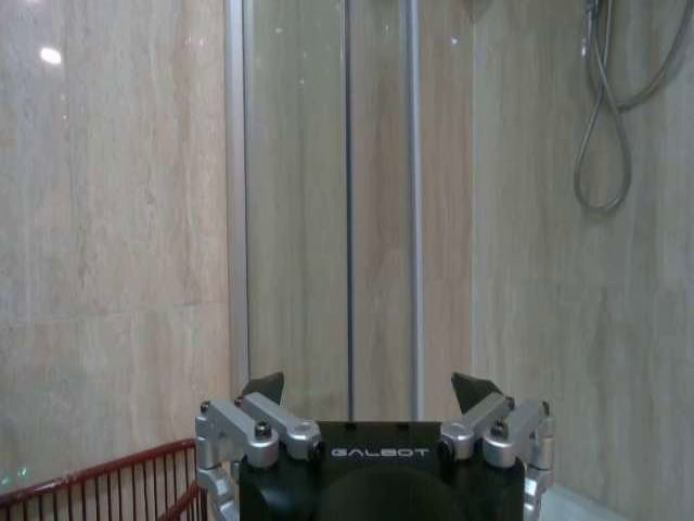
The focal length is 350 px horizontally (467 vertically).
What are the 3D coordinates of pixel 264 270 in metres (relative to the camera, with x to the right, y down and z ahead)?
(-0.153, 0.005, 0.648)

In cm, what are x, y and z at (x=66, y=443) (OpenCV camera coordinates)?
(-47.7, 22.5, 59.6)

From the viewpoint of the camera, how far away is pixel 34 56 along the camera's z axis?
21.79 inches

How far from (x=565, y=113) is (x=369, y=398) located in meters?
0.920

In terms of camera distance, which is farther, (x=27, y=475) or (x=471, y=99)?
(x=471, y=99)

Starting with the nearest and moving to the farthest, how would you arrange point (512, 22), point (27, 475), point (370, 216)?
point (370, 216), point (27, 475), point (512, 22)

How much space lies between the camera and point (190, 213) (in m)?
0.692

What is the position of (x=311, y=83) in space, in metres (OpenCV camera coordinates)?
(-0.051, -0.199, 0.506)

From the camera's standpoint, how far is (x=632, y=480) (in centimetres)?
86.9

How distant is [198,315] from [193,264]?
0.078 metres

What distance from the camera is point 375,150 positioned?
42.0 cm

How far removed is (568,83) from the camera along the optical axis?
971 millimetres

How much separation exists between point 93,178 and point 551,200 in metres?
1.109

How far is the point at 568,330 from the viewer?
3.209ft

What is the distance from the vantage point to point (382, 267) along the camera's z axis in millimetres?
419

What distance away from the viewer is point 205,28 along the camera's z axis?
69.6 centimetres

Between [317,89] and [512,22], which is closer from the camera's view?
[317,89]

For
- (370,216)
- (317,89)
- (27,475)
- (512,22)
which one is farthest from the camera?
(512,22)

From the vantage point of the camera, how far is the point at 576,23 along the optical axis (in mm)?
954

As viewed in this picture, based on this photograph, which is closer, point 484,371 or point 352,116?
point 352,116

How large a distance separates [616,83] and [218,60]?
96.7 centimetres

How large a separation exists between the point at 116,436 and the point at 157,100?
0.470m

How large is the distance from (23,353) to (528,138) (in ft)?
4.087
